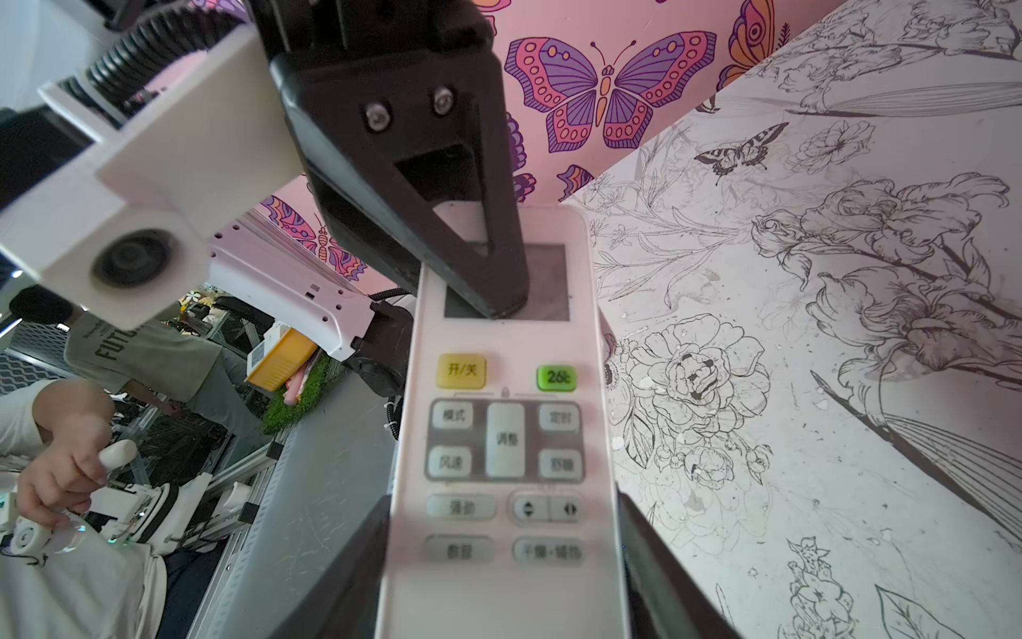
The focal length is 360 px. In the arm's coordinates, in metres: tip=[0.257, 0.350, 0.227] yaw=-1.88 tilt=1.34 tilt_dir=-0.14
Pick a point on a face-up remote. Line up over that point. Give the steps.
Face-up remote: at (502, 544)
Spot straight below the gripper: (497, 516)
Offset right in the image ≈ 0.006 m
Offset up in the image ≈ -0.008 m
Image right, in the arm's axes = (cos(yaw), sin(yaw)) = (cos(-1.88), sin(-1.88)) = (-0.304, -0.953)
Image up, in the arm's axes = (-sin(yaw), cos(yaw)) = (0.953, -0.304)
Move = offset right × image right + offset up × image up = 0.006 × (-0.304, -0.953) + (-0.008) × (0.953, -0.304) = (-0.009, -0.003) m
Goal = tip + move = (0.257, 0.350) + (-0.009, -0.003) = (0.248, 0.347) m
Length of the move = √((-0.009)² + (-0.003)²) = 0.009 m
Lined up already (within 0.02 m)? 0.009 < 0.02, so yes
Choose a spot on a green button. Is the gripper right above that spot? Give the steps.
Green button: at (555, 378)
Spot straight below the gripper: (497, 516)
Offset right in the image ≈ 0.025 m
Offset up in the image ≈ 0.027 m
Image right, in the arm's axes = (cos(yaw), sin(yaw)) = (cos(-1.88), sin(-1.88)) = (-0.304, -0.953)
Image up, in the arm's axes = (-sin(yaw), cos(yaw)) = (0.953, -0.304)
Move = offset right × image right + offset up × image up = 0.025 × (-0.304, -0.953) + 0.027 × (0.953, -0.304) = (0.018, -0.032) m
Goal = tip + move = (0.257, 0.350) + (0.018, -0.032) = (0.275, 0.318) m
Length of the move = √(0.018² + (-0.032)²) = 0.037 m
Lined up (within 0.02 m)? 0.037 ≥ 0.02, so no
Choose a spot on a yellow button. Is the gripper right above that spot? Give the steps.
Yellow button: at (459, 367)
Spot straight below the gripper: (497, 516)
Offset right in the image ≈ 0.005 m, after correcting for the viewing angle (in raw pixels, the point is left of the landing spot)
Offset up in the image ≈ 0.029 m
Image right, in the arm's axes = (cos(yaw), sin(yaw)) = (cos(-1.88), sin(-1.88)) = (-0.304, -0.953)
Image up, in the arm's axes = (-sin(yaw), cos(yaw)) = (0.953, -0.304)
Move = offset right × image right + offset up × image up = 0.005 × (-0.304, -0.953) + 0.029 × (0.953, -0.304) = (0.026, -0.014) m
Goal = tip + move = (0.257, 0.350) + (0.026, -0.014) = (0.283, 0.336) m
Length of the move = √(0.026² + (-0.014)²) = 0.030 m
Lined up (within 0.02 m)? 0.030 ≥ 0.02, so no
